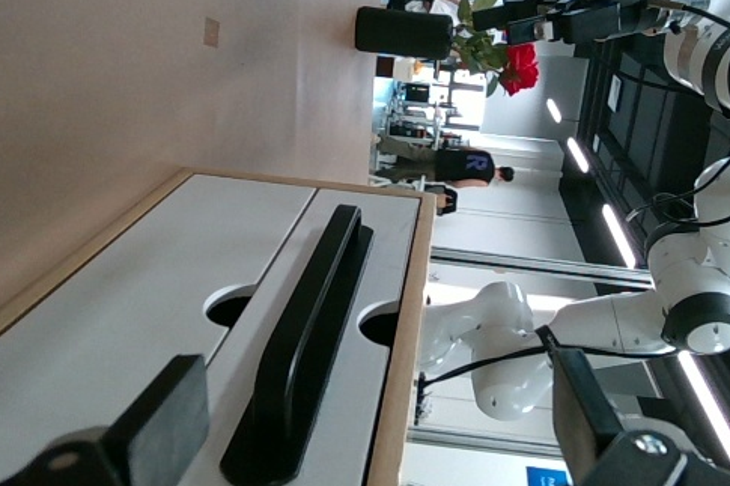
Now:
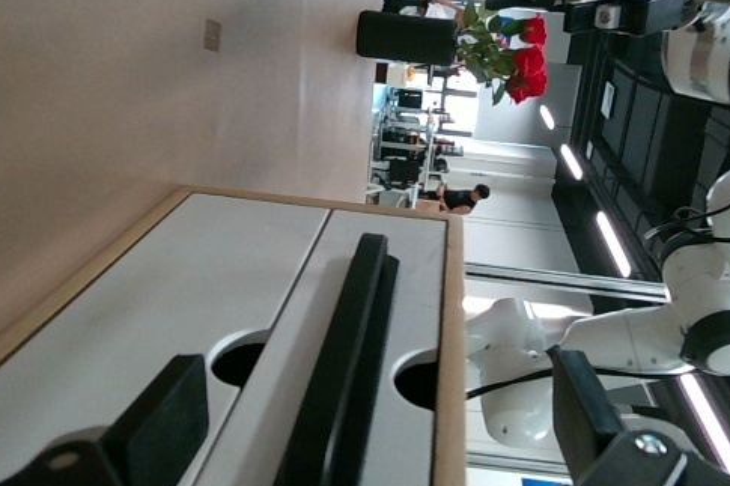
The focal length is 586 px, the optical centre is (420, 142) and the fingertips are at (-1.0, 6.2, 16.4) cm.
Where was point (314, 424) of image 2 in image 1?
[282, 346]
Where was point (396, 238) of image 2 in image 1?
[372, 212]
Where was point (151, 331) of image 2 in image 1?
[155, 285]
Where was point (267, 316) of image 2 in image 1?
[254, 274]
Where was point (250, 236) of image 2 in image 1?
[243, 210]
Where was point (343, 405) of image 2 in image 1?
[307, 333]
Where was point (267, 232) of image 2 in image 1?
[258, 207]
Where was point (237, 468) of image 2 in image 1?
[224, 385]
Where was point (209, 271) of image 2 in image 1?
[206, 238]
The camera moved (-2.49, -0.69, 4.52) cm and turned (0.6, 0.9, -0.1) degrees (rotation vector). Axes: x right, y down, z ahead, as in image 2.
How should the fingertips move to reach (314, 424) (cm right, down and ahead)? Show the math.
In image 1: (282, 346)
Lens distortion: small
Corrected for the turn = (282, 346) rotated by (-0.6, -0.9, 0.1) degrees = (271, 353)
Shift in y = 353 - 424 = -71 px
Pixels from centre = 353 - 142 = 211 px
Depth = (focal length * move down - pixels from centre * move ahead) / shift = (586 * (-0.69) - 211 * 4.52) / (-71) = (-404.34 - 953.72) / (-71) = -1358.06 / (-71) = 19.1 cm
Right of the camera = (x - centre x) * depth / focal length = (314 - 420) * 19.1 / 586 = -3.5 cm
Down from the camera = (y - centre y) * depth / focal length = (424 - 142) * 19.1 / 586 = 9.2 cm
From the fingertips = (right, down, depth) - fingertips = (-3.5, 9.2, 19.1) - (-1.0, 6.2, 16.4) = (-2.5, 3.0, 2.7) cm
Between the fingers? no
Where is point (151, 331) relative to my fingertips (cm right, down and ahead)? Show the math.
In image 1: (155, 285)
Lens distortion: small
Corrected for the turn = (155, 285) rotated by (-0.6, -0.9, 0.1) degrees = (143, 292)
Shift in y = 292 - 331 = -39 px
Pixels from centre = 292 - 142 = 150 px
Depth = (focal length * move down - pixels from centre * move ahead) / shift = (586 * (-0.69) - 150 * 4.52) / (-39) = (-404.34 - 678) / (-39) = -1082.34 / (-39) = 27.8 cm
Right of the camera ~ -12.8 cm
Down from the camera ~ 9.1 cm
From the fingertips = (right, down, depth) - fingertips = (-12.8, 9.1, 27.8) - (-1.0, 6.2, 16.4) = (-11.8, 2.9, 11.4) cm
Between the fingers? no
